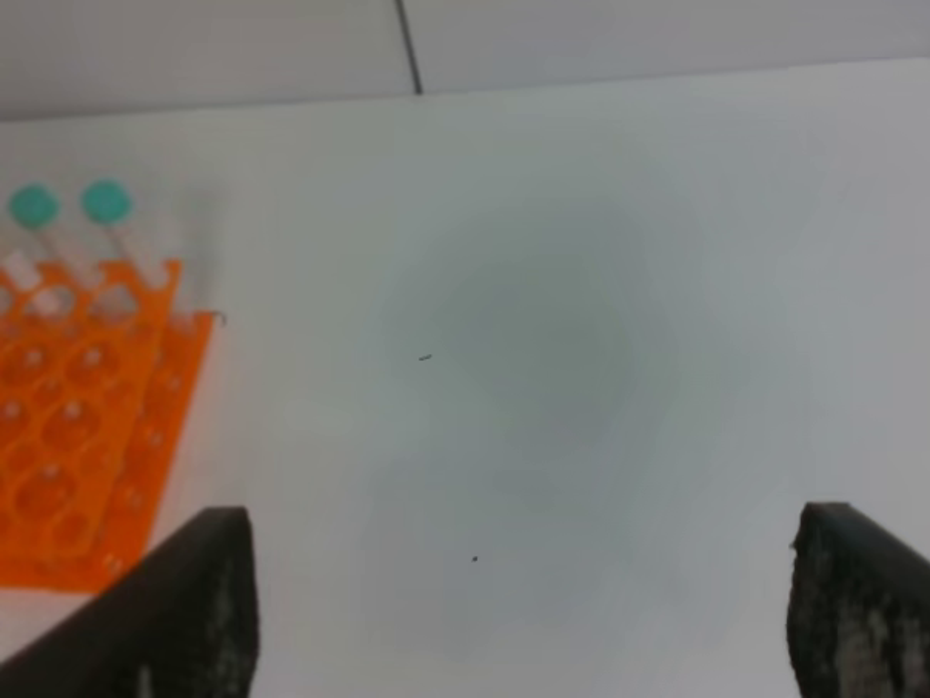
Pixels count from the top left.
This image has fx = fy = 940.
<question>Please find the distance between the rack at <76, 436> and the gripper's fingertips. Use cm. Round it. Digits only.</question>
<answer>37</answer>
